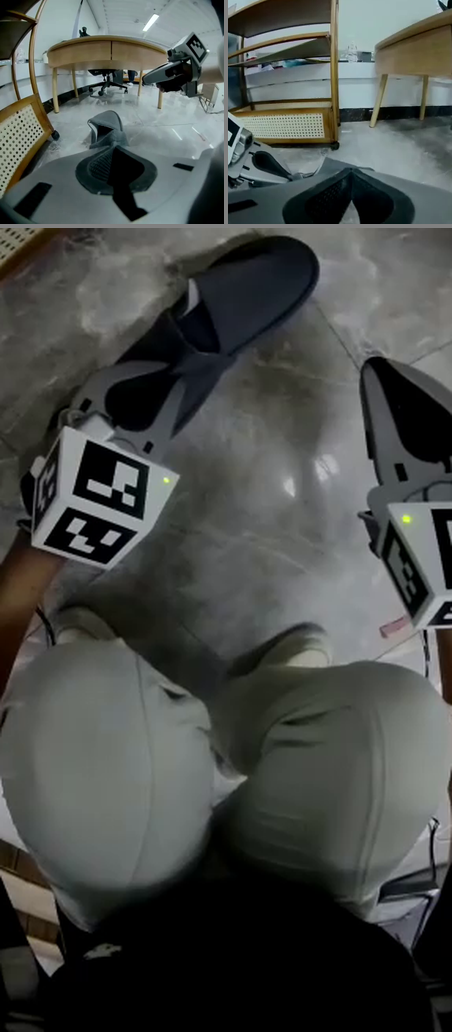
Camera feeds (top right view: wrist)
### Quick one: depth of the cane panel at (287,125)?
I'd say 409 millimetres.

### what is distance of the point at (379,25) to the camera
It's about 687 millimetres away.

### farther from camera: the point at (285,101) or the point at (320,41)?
The point at (285,101).

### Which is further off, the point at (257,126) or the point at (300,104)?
The point at (300,104) is further away.

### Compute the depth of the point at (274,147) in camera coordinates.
Approximately 461 millimetres.

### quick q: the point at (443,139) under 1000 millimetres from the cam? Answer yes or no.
Yes.

